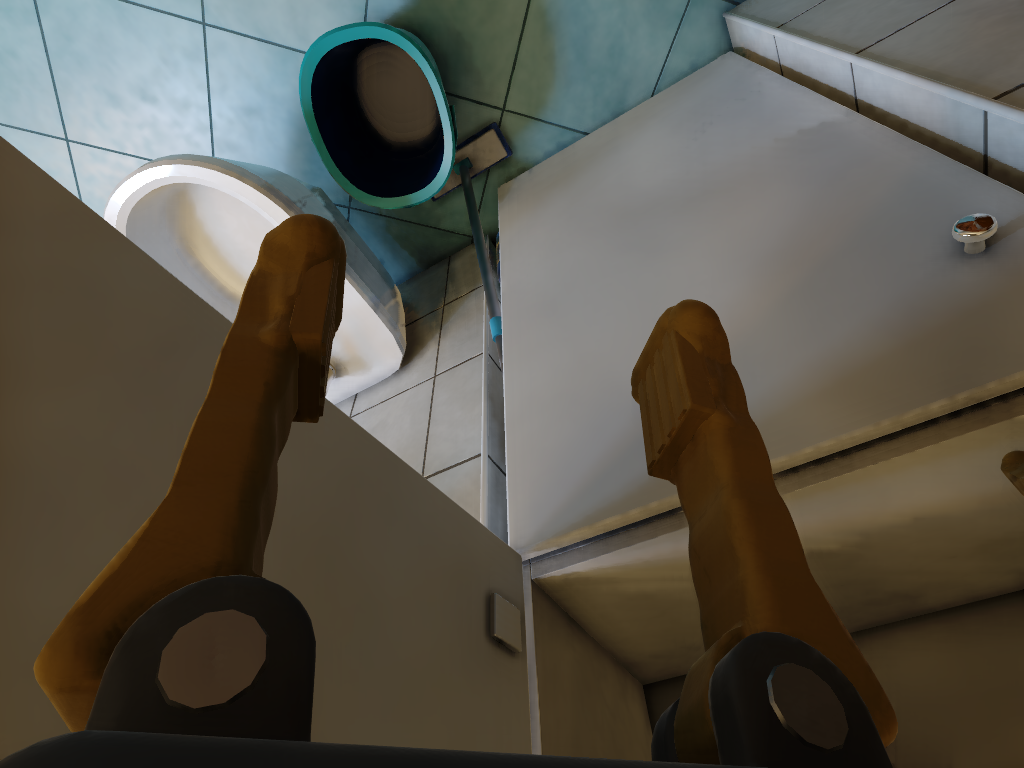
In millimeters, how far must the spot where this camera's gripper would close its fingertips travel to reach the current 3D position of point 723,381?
54

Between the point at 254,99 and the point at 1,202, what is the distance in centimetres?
110.3

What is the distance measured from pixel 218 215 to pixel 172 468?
0.93 meters

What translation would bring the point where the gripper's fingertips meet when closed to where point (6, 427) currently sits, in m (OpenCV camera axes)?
(-0.186, 0.034, 0.069)

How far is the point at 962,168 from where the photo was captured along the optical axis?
0.54 m

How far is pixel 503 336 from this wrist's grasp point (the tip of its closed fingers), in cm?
64.1

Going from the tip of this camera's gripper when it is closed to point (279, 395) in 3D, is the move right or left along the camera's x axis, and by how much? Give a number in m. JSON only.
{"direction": "left", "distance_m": 0.034}

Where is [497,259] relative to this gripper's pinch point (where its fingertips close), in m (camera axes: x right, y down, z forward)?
(-0.031, -0.270, 1.124)

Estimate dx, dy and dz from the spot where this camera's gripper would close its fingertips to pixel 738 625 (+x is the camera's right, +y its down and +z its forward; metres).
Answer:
(0.035, 0.052, -0.056)

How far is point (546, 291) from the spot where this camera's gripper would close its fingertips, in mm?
675

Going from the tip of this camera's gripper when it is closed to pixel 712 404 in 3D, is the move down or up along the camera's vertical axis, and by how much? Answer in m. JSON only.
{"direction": "down", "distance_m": 0.021}

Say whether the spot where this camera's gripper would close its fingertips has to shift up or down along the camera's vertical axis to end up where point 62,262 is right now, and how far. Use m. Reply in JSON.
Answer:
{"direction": "up", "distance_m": 0.039}

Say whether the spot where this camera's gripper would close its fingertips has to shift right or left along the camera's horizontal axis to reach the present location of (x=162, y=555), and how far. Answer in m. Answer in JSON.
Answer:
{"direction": "left", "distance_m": 0.036}

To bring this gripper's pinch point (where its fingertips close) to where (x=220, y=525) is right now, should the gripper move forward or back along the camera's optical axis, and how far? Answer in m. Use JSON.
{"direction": "back", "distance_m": 0.071}

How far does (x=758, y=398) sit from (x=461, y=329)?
27.60 inches

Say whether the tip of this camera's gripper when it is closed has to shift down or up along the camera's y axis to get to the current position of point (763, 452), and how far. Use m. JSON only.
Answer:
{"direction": "down", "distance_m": 0.030}

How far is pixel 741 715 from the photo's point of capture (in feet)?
0.20

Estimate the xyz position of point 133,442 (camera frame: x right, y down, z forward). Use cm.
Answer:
(-16.7, 2.6, 24.1)

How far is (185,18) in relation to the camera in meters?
1.06

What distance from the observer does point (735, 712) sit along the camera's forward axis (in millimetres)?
61
